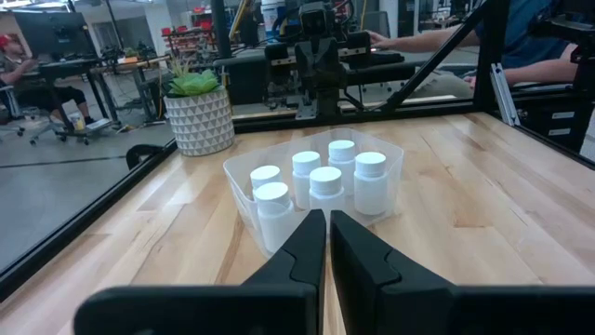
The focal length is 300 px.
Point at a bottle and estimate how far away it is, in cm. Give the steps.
Position in the image: (370, 177)
Opposite edges: (371, 152), (371, 214)
Size in pixels = 214 - 152 = 62 px
Physical size ≈ 7.6 cm
Distance = focal length · physical size / size in pixels = 300 · 7.6 / 62 = 36.8 cm
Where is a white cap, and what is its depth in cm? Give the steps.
Position in the image: (325, 176)
Opposite edges: (310, 180), (340, 180)
Size in pixels = 340 - 310 = 30 px
Physical size ≈ 3.3 cm
Distance = focal length · physical size / size in pixels = 300 · 3.3 / 30 = 33.0 cm
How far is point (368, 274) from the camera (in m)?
0.063
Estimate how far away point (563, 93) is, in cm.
72.3
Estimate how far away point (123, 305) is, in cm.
3.5
